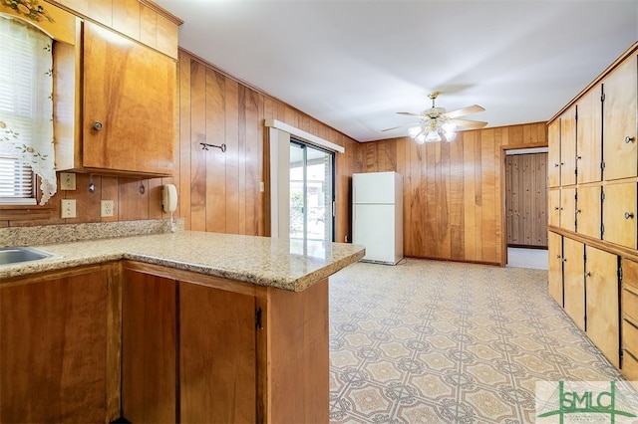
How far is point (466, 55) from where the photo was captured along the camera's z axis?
244cm

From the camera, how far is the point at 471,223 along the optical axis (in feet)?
16.6

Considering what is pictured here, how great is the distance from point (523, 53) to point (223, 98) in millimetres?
2646

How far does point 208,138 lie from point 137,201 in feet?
2.83

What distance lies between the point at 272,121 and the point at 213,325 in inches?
103

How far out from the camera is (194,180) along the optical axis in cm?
246

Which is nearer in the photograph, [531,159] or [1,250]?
[1,250]

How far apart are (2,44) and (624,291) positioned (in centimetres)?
370

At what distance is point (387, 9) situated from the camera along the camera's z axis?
1881 mm

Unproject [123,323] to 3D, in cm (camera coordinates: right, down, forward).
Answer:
(-95, 54, 139)

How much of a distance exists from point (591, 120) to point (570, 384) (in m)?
1.88

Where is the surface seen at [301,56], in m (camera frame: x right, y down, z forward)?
(-0.15, -1.33, 2.46)

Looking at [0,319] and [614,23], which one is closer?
[0,319]

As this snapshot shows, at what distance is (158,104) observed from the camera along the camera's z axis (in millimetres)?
1825

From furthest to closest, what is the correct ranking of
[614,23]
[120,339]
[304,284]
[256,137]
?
1. [256,137]
2. [614,23]
3. [120,339]
4. [304,284]

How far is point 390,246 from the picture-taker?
16.1 feet

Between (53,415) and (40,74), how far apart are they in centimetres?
163

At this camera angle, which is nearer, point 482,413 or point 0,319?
point 0,319

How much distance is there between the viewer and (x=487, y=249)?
4918 mm

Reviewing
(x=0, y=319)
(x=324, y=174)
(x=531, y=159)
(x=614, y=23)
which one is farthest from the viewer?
(x=531, y=159)

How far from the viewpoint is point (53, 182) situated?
155 cm

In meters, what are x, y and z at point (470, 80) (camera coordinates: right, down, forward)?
(1.54, -1.34, 2.93)

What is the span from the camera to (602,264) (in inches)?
81.0
